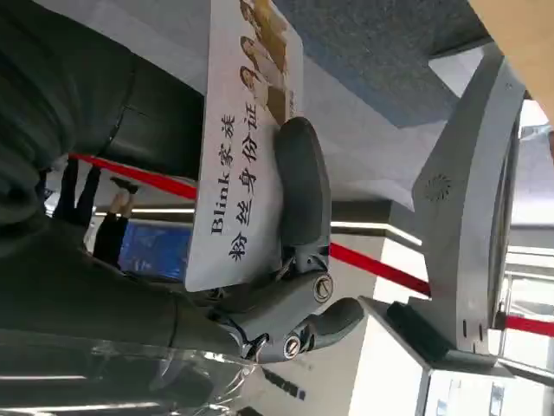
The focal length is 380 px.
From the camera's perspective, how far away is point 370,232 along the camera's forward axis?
3.403 m

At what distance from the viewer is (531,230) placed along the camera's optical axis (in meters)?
3.207

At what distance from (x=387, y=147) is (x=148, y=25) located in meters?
1.449

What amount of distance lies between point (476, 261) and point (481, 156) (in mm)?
334

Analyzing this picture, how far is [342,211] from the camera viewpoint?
12.351 feet

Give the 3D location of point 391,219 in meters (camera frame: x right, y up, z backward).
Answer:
(1.032, -0.106, -3.308)

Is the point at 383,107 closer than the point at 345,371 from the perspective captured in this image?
Yes

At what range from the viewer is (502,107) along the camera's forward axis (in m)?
1.216

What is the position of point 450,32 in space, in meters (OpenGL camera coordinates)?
(0.594, 0.600, -1.245)

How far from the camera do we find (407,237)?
339.5 cm

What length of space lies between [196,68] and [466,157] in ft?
4.715

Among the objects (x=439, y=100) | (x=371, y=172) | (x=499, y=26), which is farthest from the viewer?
(x=371, y=172)

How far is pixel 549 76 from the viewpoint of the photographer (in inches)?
9.90

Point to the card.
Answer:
[246,139]

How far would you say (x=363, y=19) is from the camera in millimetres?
1306

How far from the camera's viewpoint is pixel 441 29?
1246 mm

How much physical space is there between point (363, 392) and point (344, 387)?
0.171 m

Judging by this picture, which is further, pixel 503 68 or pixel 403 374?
pixel 403 374
